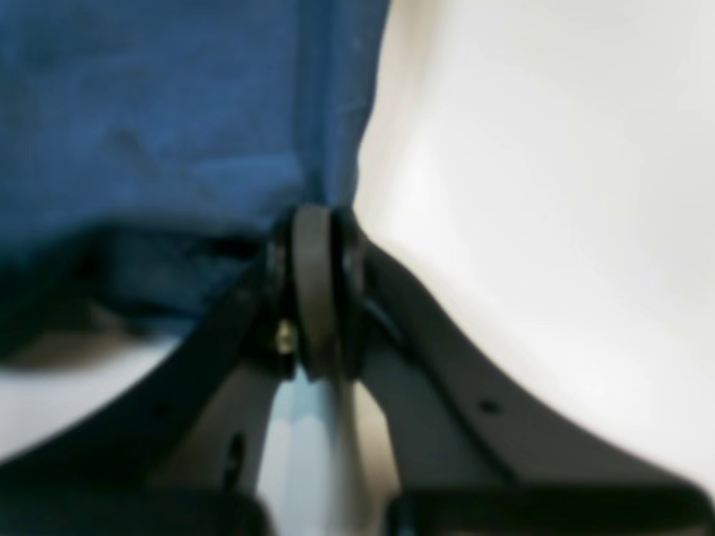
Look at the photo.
(1) How far back from the lens is the surface at [330, 330] in meters? Format: JSON
Solution: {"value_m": 0.096}
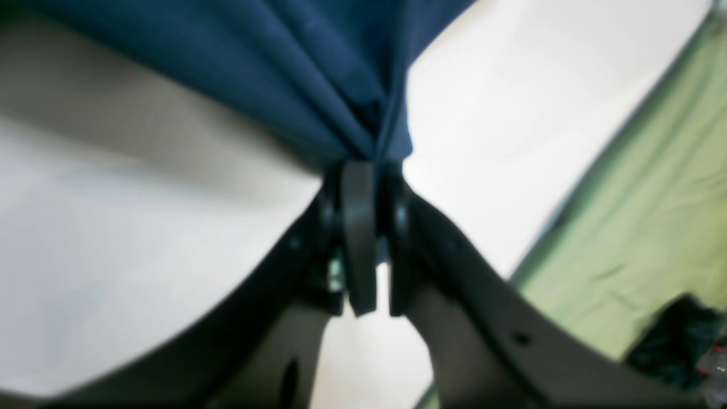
(2) How far back from the lens is the surface at [676, 68] in meters? Format: JSON
Solution: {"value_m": 0.312}
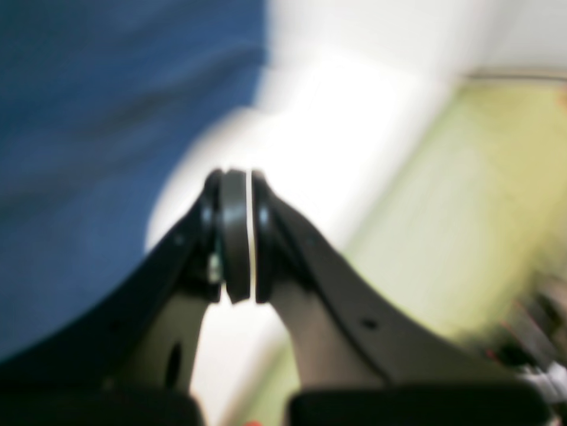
(3) How far back from the lens is the surface at [267, 81] in meters? Format: JSON
Solution: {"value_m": 0.185}
